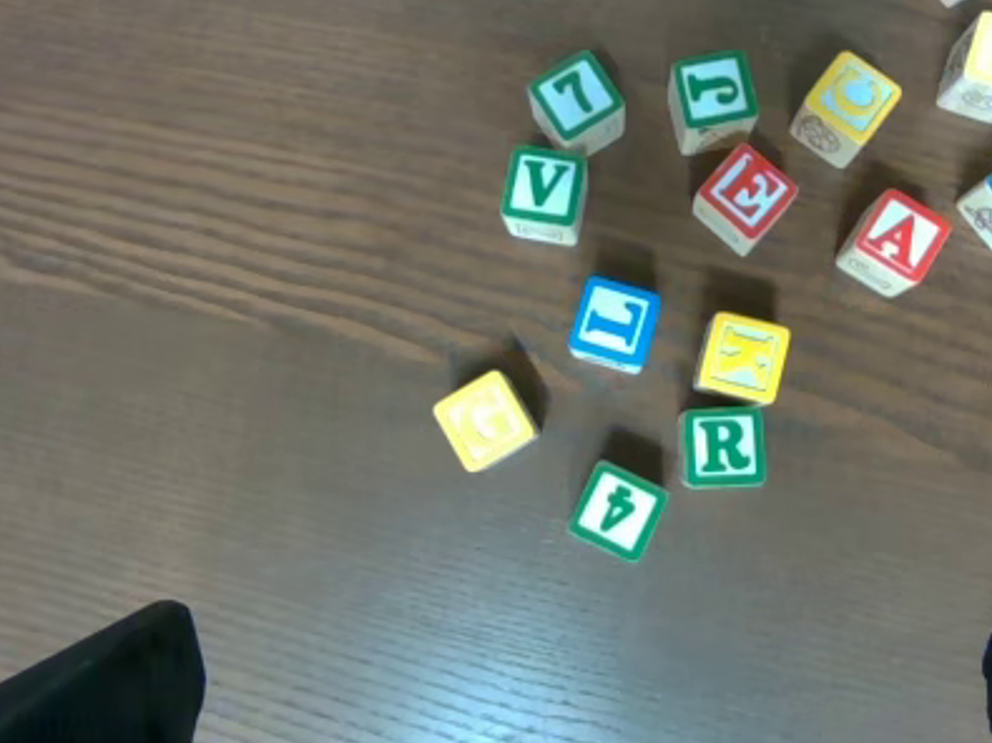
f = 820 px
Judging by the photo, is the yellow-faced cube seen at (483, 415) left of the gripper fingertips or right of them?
Left.
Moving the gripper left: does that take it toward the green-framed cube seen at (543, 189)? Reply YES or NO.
YES.
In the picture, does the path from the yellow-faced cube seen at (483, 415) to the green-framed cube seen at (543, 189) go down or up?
Up.
